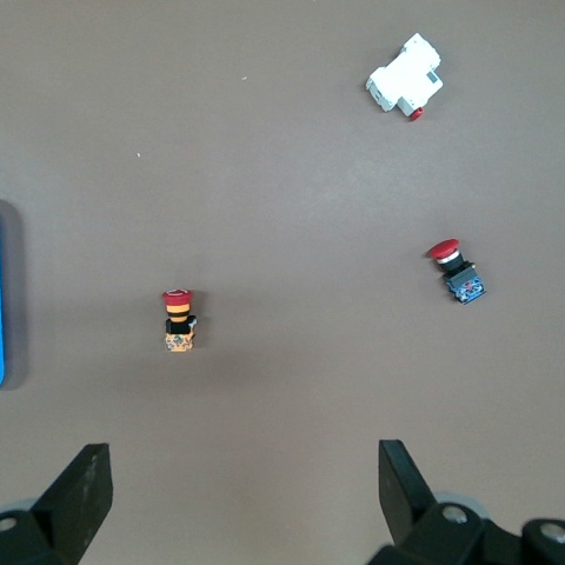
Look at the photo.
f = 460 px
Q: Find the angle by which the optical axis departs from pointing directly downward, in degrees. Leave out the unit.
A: 7
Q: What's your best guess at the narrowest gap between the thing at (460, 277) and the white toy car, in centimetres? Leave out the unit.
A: 15.4
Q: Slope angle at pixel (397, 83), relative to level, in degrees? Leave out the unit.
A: 1
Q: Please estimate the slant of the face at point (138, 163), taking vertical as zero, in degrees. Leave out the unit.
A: 90
